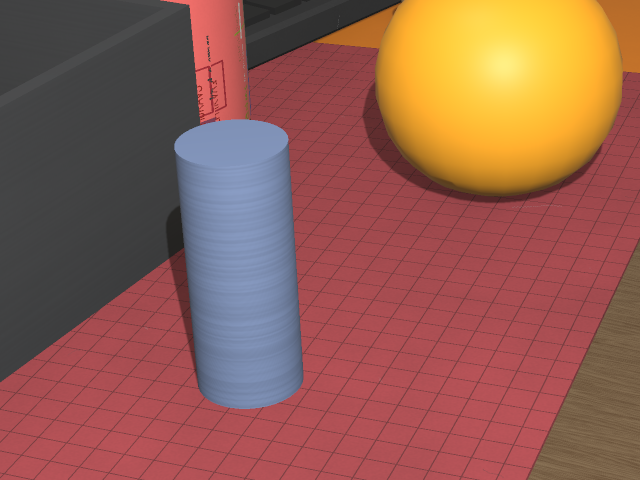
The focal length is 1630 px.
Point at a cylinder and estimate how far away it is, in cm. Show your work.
Pixel: (240, 261)
Edge pixels: (229, 120), (251, 408)
Apparent size = sqrt((251 - 229)**2 + (408 - 120)**2) = 289 px
Physical size ~ 7.5 cm
Depth = focal length * physical size / apparent size = 1630 * 7.5 / 289 = 42.3 cm
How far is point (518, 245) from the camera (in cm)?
49.8
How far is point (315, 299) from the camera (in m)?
0.475
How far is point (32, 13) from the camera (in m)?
0.512
